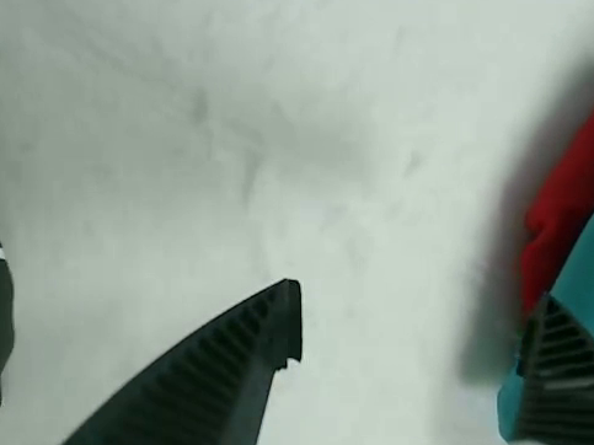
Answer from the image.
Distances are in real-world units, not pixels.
Between point (359, 333) and point (164, 328), how far is it?
6.1 centimeters
Give me the range from the camera to point (314, 0).
17.6 centimeters
How long would a straight line from point (314, 0) to point (306, 369) be?
11.8 centimeters
How much distance separates the camera from point (27, 69)?
16.8 centimeters
Could you tell me how far apart point (27, 69) and point (351, 301) really are?
12.0 centimeters
